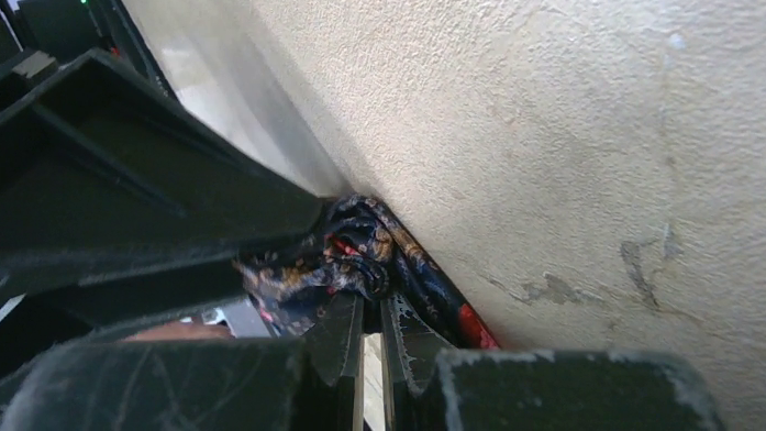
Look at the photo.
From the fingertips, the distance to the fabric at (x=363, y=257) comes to 0.020 meters.
